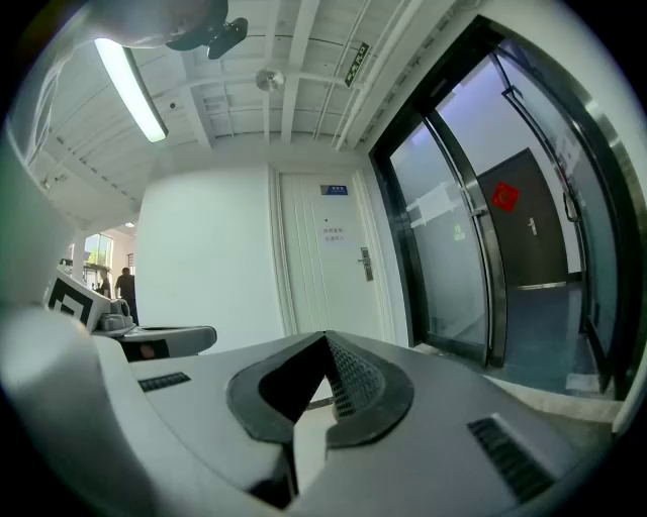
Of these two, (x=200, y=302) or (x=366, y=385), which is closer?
(x=366, y=385)

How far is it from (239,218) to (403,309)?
1.780 m

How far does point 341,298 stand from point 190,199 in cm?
164.6

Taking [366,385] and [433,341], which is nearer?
[366,385]

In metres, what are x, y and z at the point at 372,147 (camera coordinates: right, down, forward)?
(0.582, -1.325, 1.555)

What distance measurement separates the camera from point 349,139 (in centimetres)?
152.8

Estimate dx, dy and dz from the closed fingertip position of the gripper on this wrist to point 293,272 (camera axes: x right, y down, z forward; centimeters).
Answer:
(-25.0, 7.0, 114.9)

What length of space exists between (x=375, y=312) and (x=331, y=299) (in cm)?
47.1

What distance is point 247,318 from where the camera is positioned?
3.478ft

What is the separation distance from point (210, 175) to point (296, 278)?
1.283 m

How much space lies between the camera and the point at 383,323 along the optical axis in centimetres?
136.6

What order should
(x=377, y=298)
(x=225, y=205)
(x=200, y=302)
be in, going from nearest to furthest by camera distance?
(x=200, y=302), (x=225, y=205), (x=377, y=298)

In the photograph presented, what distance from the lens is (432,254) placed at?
1.200 metres

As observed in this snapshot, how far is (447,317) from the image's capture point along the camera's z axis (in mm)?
1070

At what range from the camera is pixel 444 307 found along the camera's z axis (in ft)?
3.623

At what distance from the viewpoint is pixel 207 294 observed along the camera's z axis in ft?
3.295

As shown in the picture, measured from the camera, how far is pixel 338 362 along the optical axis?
8.9 cm

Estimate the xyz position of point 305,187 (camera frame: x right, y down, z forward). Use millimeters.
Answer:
(-180, -687, 1400)

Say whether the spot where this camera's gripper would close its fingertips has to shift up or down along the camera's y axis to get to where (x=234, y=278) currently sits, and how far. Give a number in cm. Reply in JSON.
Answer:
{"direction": "down", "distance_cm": 10.9}

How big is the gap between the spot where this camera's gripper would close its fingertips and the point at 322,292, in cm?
121.2

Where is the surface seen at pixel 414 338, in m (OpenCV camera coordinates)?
(0.942, 0.846, 1.331)

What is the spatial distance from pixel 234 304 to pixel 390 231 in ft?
5.274

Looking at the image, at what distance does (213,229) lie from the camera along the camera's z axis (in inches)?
42.86

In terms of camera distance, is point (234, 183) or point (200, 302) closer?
point (200, 302)

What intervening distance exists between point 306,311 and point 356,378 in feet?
4.051

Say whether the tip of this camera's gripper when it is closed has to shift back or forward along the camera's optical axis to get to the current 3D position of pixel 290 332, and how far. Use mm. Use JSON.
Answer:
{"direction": "forward", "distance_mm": 1025}

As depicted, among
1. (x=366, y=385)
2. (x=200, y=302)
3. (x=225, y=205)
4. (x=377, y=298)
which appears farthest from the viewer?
(x=377, y=298)
